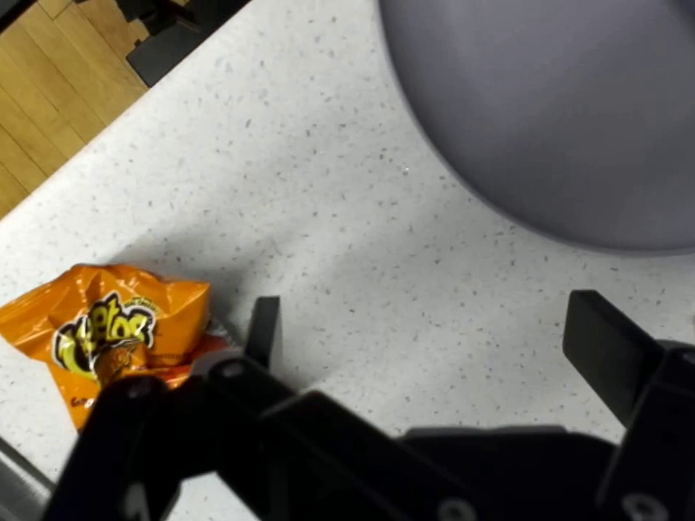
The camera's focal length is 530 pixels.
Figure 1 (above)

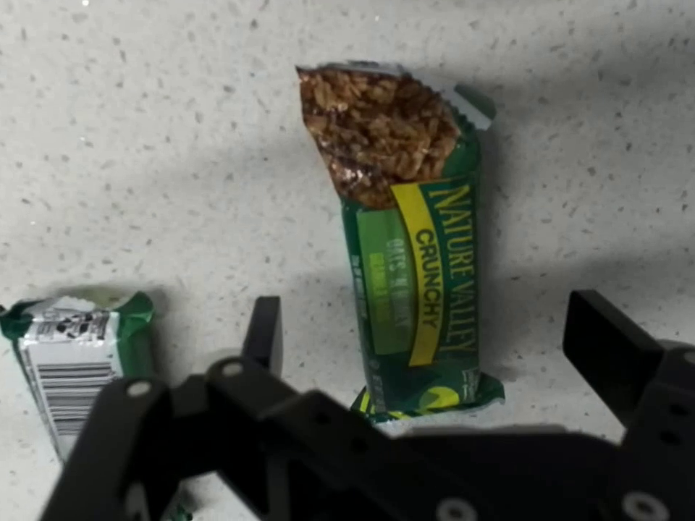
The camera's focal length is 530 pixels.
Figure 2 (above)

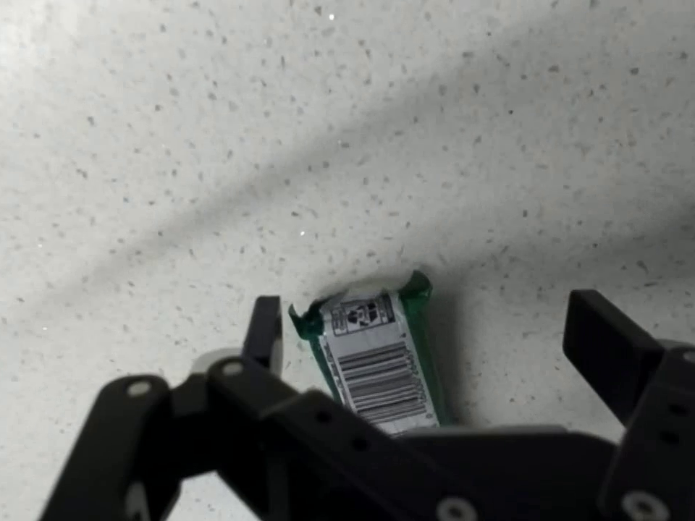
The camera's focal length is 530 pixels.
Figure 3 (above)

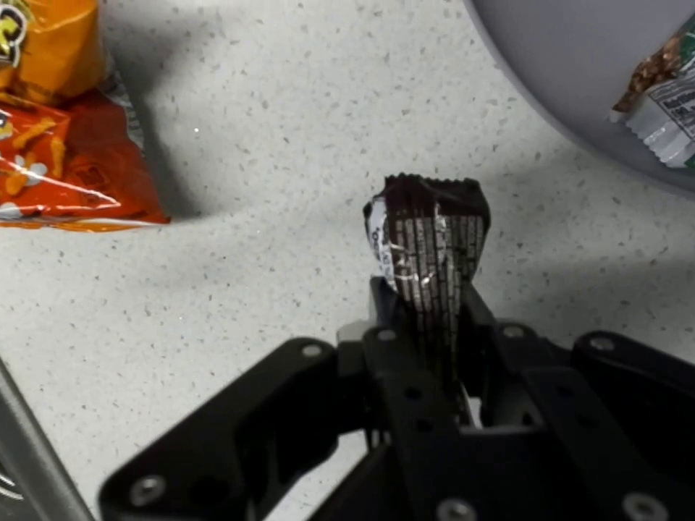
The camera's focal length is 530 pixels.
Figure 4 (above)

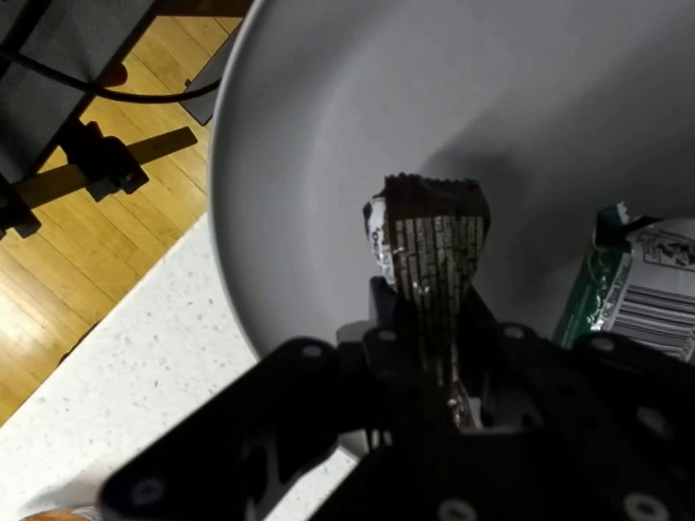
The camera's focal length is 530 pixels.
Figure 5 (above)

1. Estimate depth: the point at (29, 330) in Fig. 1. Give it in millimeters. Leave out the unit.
236
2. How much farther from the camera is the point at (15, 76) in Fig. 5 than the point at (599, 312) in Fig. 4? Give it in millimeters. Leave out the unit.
62
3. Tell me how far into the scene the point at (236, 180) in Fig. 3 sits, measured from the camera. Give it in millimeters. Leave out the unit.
191
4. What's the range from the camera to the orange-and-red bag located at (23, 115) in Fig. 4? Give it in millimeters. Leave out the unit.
190
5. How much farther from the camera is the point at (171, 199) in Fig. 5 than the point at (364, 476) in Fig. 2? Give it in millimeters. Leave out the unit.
1125
